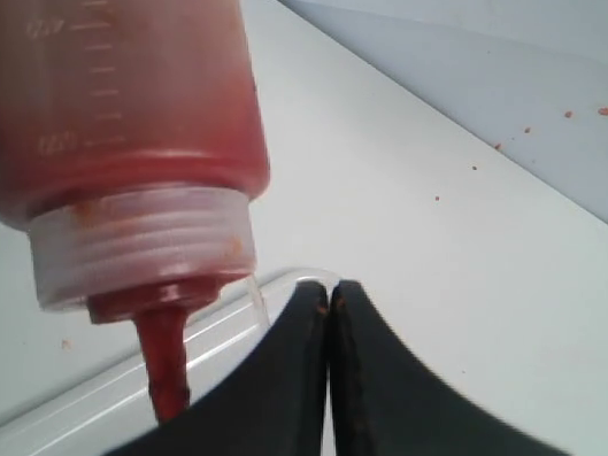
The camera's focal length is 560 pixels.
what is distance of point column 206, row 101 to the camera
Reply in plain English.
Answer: 0.116 m from the camera.
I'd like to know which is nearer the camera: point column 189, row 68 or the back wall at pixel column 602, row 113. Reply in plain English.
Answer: Point column 189, row 68 sits closer.
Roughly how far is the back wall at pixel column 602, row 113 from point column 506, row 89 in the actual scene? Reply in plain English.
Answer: I get 0.071 m.
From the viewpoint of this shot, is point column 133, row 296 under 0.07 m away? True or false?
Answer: False
